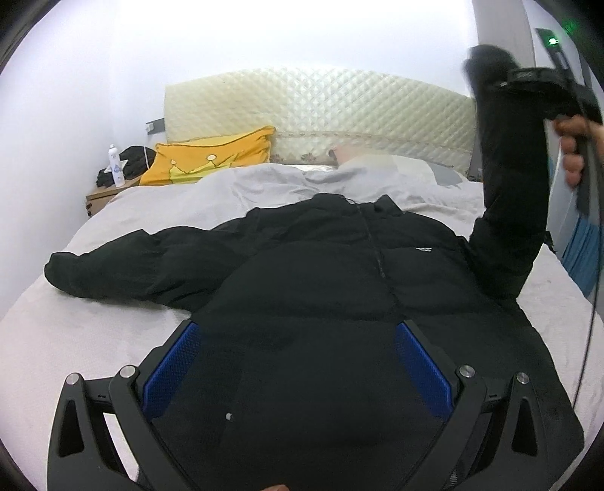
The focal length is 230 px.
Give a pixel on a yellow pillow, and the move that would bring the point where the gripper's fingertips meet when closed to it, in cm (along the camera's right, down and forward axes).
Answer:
(211, 158), offset (-38.6, -45.7, 79.4)

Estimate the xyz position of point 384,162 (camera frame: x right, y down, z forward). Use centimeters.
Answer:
(34.4, -36.7, 84.2)

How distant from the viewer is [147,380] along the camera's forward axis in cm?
6.3

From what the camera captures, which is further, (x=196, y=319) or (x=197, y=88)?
(x=197, y=88)

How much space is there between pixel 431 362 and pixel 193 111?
132.8cm

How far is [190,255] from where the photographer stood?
339 millimetres

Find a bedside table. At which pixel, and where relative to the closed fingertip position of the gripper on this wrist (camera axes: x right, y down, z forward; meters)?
(101, 196), offset (-1.043, -0.339, 0.748)

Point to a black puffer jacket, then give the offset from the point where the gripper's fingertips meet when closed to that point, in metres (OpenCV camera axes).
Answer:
(321, 271), offset (0.034, -0.009, 0.214)

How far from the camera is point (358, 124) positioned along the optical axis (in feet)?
3.288

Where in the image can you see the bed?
(76, 339)

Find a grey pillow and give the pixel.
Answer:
[396,166]

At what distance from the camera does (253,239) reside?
1.336 feet

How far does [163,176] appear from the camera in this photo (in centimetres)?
83.7

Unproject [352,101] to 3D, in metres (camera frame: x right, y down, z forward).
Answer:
(0.266, -0.750, 0.944)

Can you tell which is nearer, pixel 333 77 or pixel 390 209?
pixel 390 209

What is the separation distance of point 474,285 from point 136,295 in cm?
56.4

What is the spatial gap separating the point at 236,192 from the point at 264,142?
0.487 meters

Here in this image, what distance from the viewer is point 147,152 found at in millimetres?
1079

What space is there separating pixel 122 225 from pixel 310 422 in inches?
27.76

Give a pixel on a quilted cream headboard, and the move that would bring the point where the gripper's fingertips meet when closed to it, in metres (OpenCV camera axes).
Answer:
[321,101], offset (0.112, -0.776, 0.828)

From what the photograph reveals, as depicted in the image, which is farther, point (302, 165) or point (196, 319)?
point (302, 165)

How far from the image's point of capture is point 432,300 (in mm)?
300

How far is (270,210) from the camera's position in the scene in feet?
1.513
